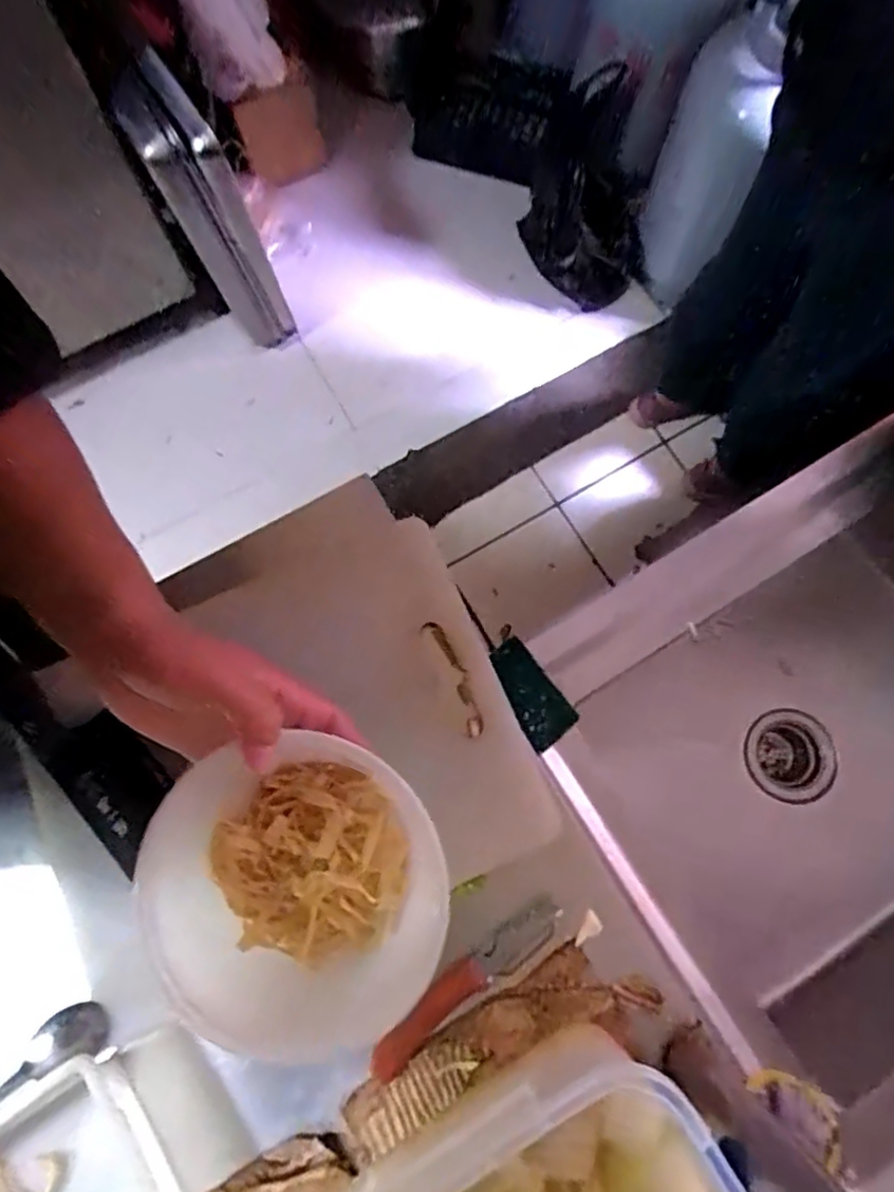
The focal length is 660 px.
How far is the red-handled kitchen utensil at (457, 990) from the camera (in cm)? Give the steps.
Endpoints: (371, 1068), (557, 904)
Actual span ≈ 18.0 cm
Span in the image = √((557 - 371)² + (1068 - 904)²) = 248 px
Distance from the camera = focal length · actual span / span in the image = 660 · 18.0 / 248 = 47.9 cm
